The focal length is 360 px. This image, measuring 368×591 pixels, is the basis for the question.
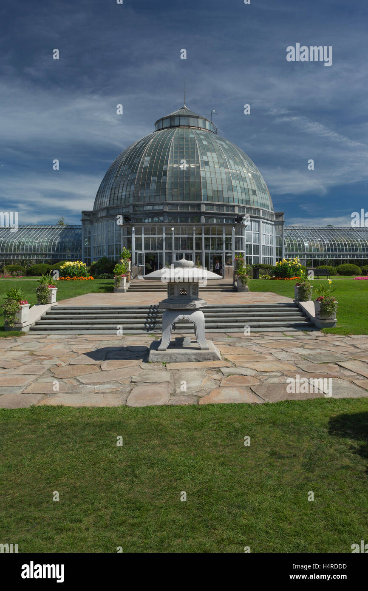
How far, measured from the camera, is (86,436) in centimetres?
470

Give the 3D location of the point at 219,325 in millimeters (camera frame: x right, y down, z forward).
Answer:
(1309, 1103, 13328)

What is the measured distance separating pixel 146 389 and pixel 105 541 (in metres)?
3.79

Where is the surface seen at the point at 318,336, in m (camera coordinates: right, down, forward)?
(4.44, 1.35, 11.83)

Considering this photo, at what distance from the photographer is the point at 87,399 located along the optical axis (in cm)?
611

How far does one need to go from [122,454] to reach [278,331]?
31.5ft

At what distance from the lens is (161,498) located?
3363 mm

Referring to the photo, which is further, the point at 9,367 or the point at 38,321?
the point at 38,321

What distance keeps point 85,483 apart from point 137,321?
10.3 metres

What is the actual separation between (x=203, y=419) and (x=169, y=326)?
4.07 meters

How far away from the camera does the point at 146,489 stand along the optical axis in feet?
11.5

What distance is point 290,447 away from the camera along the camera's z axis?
4.37 meters

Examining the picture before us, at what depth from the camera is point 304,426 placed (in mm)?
4918

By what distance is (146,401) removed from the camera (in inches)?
234

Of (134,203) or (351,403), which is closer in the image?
(351,403)

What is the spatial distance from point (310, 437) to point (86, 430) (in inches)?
117

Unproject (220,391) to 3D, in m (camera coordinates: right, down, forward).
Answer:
(0.65, 1.74, 6.43)

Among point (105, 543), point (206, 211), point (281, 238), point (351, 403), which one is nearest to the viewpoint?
point (105, 543)

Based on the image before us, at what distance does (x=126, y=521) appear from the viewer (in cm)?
308

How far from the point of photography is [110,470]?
3.85m

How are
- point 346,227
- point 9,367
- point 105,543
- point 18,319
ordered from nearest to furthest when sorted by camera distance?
point 105,543, point 9,367, point 18,319, point 346,227

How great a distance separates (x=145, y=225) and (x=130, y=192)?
1004 centimetres

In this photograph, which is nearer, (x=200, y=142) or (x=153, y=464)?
(x=153, y=464)
